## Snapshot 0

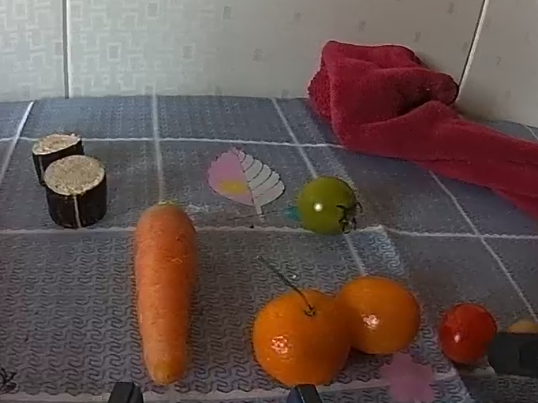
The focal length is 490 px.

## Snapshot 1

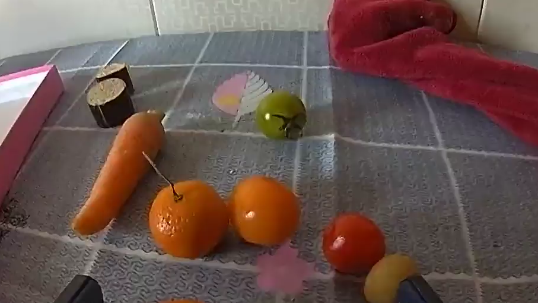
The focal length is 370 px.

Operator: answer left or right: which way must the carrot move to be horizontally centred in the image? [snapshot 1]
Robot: right
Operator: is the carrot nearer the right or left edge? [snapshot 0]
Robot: left
